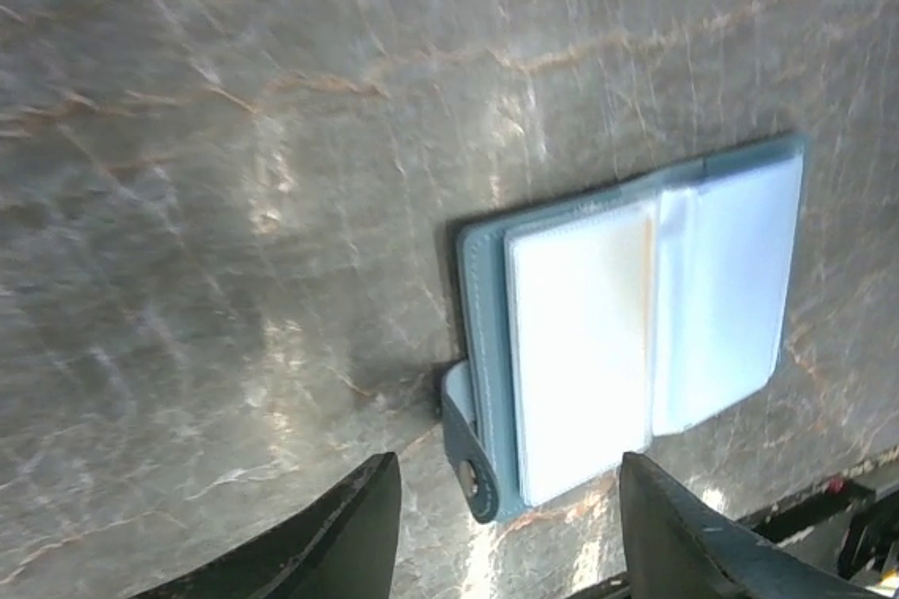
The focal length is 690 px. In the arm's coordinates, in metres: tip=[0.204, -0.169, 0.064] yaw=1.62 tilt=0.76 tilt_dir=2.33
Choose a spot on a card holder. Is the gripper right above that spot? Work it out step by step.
Card holder: pixel (629, 332)
Where the gripper would land: (387, 378)
Gap right in the picture ≈ 0.084 m
Gap up in the picture ≈ -0.001 m
Picture right, in the arm's axes = (cos(yaw), sin(yaw)) = (cos(1.62), sin(1.62)) = (-0.049, 0.999)
Picture up, in the arm's axes = (-sin(yaw), cos(yaw)) = (-0.999, -0.049)
Move = gap right × picture right + gap up × picture up = 0.084 × (-0.049, 0.999) + (-0.001) × (-0.999, -0.049) = (-0.003, 0.084) m
Target = tip + move = (0.204, -0.169) + (-0.003, 0.084) = (0.201, -0.085) m
Distance to move = √((-0.003)² + 0.084²) = 0.084 m
Lined up (within 0.02 m)? 0.084 ≥ 0.02, so no
